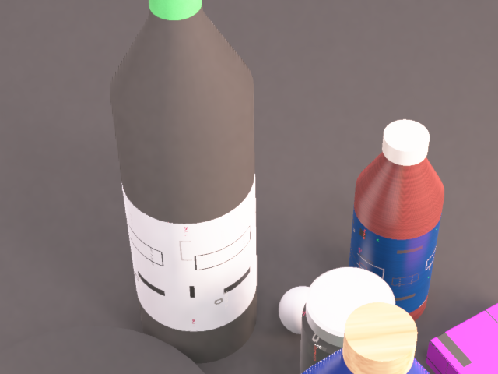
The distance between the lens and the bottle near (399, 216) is seven hundred fifty-nine millimetres.
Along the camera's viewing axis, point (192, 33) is six hundred forty-two millimetres out.
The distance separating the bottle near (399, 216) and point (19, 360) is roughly two hundred ninety-one millimetres.
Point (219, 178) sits six hundred ninety-four millimetres from the camera.
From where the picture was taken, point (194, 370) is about eight hundred millimetres away.
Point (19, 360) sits eight hundred twelve millimetres from the camera.
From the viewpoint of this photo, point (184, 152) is six hundred sixty-nine millimetres away.
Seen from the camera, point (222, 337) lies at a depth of eight hundred thirteen millimetres.
